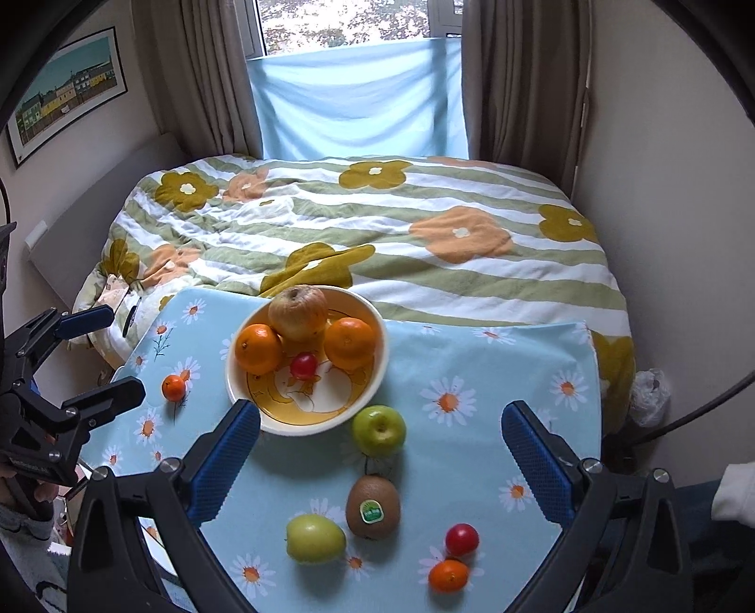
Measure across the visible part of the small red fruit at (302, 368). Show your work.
True span ~ 3.2 cm
Edge pixels: (300, 379), (307, 352)
Apparent span = sqrt((307 - 300)**2 + (379 - 352)**2) = 28 px
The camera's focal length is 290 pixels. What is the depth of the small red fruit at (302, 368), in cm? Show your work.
Distance from the camera = focal length * true span / apparent span = 290 * 3.2 / 28 = 33.1 cm
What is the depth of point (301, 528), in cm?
19.3
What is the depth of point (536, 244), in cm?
70.7
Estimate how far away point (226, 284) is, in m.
0.741
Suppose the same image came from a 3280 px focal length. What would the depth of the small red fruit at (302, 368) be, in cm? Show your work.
Distance from the camera = focal length * true span / apparent span = 3280 * 3.2 / 28 = 374.9 cm
